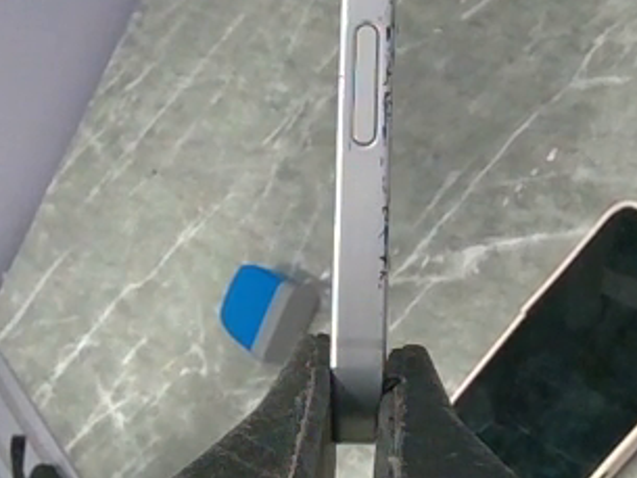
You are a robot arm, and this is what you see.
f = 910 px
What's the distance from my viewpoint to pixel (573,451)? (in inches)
Approx. 14 inches
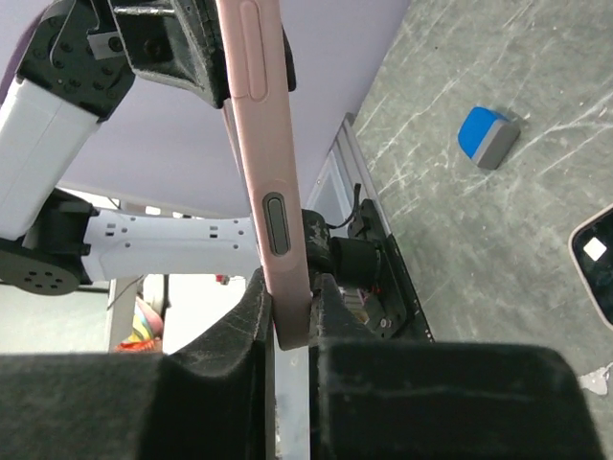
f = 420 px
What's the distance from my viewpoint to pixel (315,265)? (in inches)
Approx. 18 inches
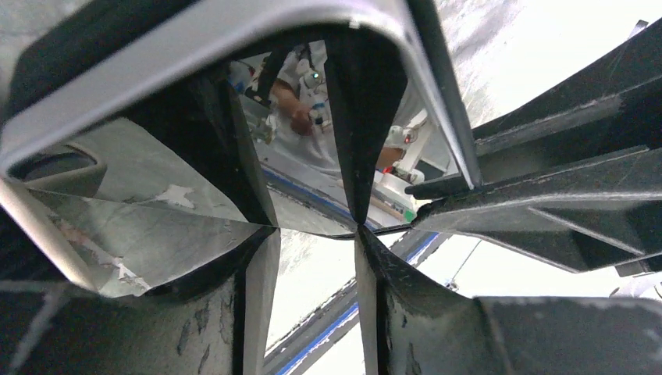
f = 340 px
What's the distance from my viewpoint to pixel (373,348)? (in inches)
Approx. 3 inches
